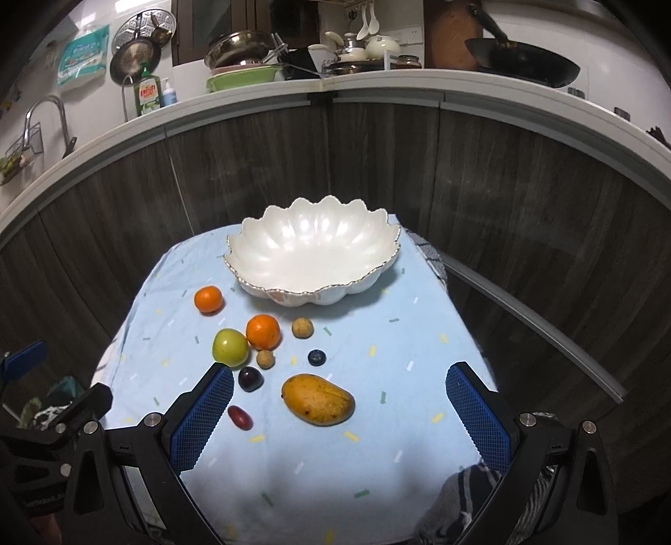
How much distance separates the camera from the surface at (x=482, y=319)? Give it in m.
Roughly 0.514 m from the viewpoint.
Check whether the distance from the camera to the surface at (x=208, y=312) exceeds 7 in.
yes
